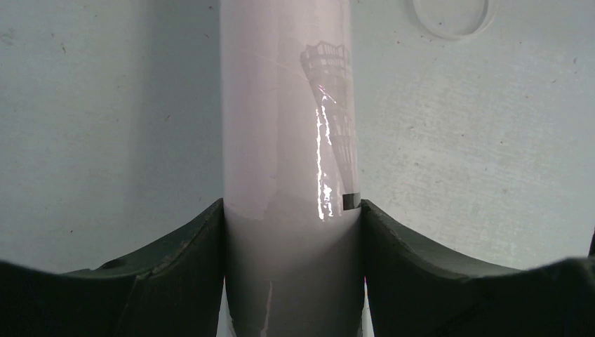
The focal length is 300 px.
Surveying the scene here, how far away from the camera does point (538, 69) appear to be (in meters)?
0.232

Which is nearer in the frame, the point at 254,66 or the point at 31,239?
the point at 254,66

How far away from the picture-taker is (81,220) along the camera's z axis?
184 mm

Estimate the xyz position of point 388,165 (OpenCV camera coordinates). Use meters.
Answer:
(0.063, -0.003, 0.214)

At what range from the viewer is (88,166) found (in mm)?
184

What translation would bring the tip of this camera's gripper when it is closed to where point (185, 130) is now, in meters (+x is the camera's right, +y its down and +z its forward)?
(-0.071, -0.043, 0.043)

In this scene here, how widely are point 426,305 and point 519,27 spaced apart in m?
0.254

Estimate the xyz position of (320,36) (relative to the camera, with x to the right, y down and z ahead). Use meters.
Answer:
(0.008, -0.050, 0.113)

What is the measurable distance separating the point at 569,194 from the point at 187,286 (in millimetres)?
290

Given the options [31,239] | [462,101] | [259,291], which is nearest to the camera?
[259,291]

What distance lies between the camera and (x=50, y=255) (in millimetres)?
182

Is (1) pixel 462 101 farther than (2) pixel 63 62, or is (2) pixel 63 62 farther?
(1) pixel 462 101

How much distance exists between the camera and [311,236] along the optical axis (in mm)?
109

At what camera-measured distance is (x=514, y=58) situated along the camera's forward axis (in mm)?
228

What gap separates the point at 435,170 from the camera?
21.9 centimetres

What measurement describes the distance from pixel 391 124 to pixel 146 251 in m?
0.177

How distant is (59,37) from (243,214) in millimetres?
171

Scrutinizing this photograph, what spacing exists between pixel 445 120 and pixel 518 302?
0.198m

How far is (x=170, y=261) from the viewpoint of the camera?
77 mm

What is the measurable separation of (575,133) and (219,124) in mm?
274

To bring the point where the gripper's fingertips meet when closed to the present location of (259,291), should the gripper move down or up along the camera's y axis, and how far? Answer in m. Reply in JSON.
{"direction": "down", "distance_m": 0.027}

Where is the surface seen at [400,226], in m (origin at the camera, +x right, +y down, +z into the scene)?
(0.035, 0.020, 0.105)

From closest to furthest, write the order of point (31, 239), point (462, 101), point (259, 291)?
1. point (259, 291)
2. point (31, 239)
3. point (462, 101)

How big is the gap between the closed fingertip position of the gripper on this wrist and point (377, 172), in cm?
8.6

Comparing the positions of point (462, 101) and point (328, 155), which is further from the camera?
point (462, 101)

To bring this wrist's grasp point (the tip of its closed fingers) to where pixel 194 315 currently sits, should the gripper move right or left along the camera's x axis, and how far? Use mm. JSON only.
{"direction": "left", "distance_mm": 30}

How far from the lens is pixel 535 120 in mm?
231
